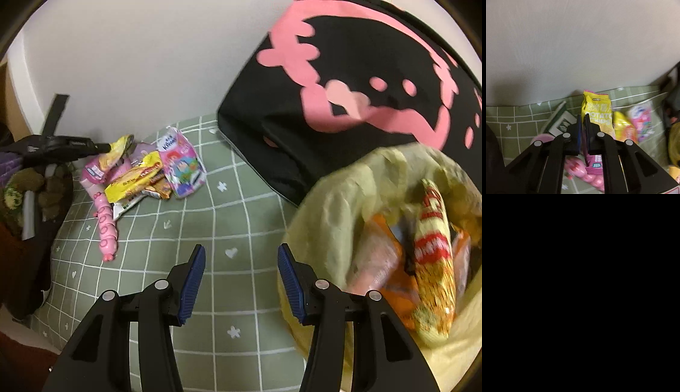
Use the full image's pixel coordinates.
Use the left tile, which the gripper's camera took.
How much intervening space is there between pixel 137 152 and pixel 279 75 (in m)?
0.309

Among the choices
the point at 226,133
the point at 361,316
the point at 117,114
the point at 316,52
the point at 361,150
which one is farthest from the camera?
the point at 117,114

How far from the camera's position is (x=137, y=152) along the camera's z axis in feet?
1.105

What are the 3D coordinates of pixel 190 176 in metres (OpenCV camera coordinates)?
(-0.076, -0.040, 0.273)

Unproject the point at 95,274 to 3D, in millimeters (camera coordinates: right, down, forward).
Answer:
(-232, 116, 212)

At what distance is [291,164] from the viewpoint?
225mm

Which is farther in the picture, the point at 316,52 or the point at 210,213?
the point at 210,213

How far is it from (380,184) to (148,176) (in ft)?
1.000

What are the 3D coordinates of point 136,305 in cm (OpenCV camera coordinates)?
(-4.6, 4.5, 6.3)

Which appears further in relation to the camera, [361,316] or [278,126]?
[278,126]

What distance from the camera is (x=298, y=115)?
0.189m

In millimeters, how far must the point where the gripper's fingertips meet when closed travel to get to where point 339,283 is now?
70

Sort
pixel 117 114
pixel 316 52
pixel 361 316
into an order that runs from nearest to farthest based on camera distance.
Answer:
1. pixel 361 316
2. pixel 316 52
3. pixel 117 114

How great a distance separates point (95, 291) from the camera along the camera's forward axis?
0.194 meters

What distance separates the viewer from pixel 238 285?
0.202m

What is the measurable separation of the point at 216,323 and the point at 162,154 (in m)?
0.255

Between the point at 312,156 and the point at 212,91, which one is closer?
the point at 312,156

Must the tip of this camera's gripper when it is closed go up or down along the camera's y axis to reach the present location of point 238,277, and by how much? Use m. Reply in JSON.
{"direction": "down", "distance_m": 0.052}

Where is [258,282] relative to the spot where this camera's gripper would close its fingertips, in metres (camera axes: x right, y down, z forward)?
(0.019, 0.056, 0.073)

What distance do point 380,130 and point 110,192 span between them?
0.393m

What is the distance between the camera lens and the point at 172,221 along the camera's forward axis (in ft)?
0.867

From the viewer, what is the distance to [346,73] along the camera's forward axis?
15.4cm

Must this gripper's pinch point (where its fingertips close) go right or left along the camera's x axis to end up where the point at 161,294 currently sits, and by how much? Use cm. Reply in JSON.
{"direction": "left", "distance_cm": 3.5}

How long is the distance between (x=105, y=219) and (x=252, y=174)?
0.250 meters

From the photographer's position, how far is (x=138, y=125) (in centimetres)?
31.7

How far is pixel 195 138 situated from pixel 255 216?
0.507 feet

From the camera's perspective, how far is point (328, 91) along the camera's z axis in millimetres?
170
